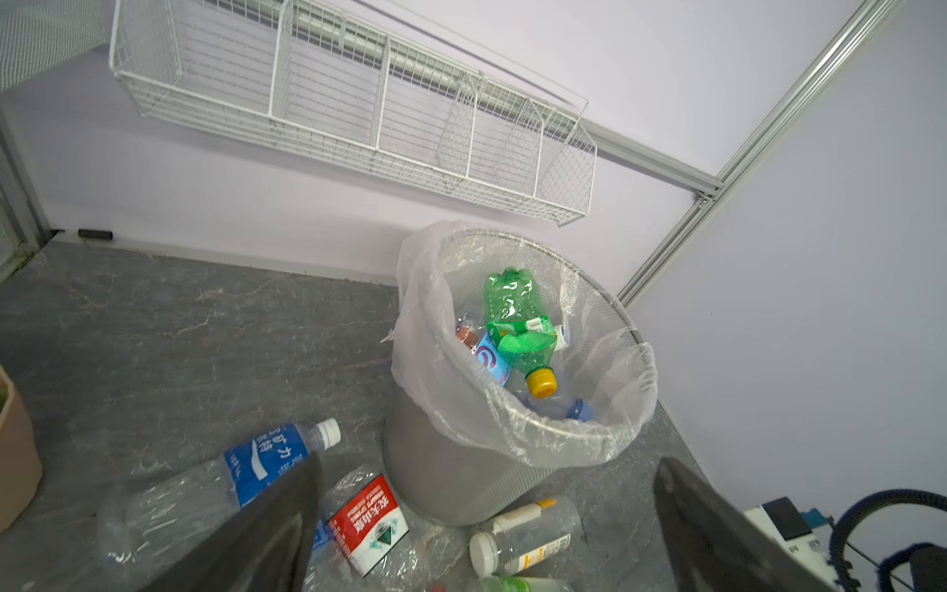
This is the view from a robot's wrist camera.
To line up with the blue bottle at (267,459), the gripper must shift left.
Depth-wise, along the approach, the blue bottle at (267,459) lies in front of the fingers by 18.4cm.
